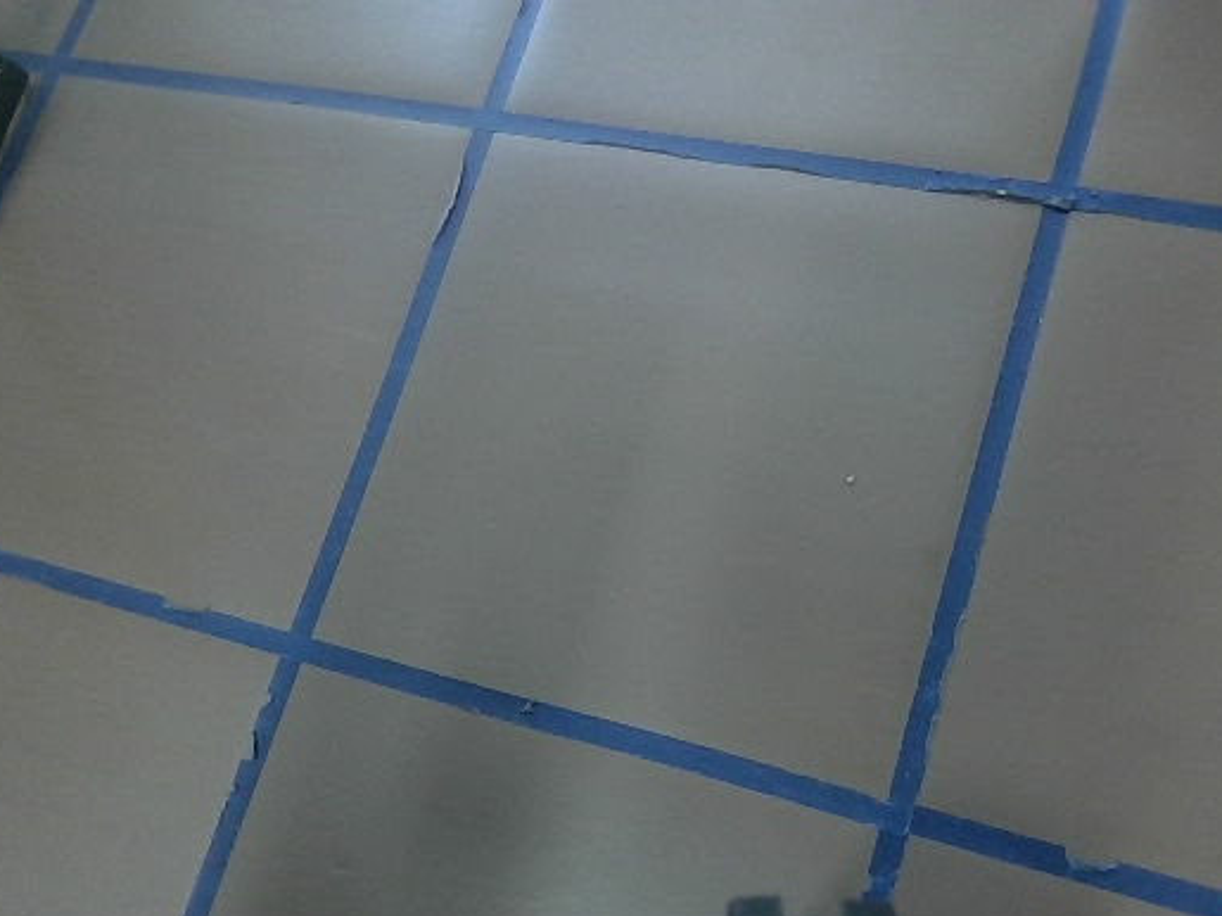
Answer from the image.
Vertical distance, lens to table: 38.2 centimeters.
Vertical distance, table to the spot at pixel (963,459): 0.0 centimeters.
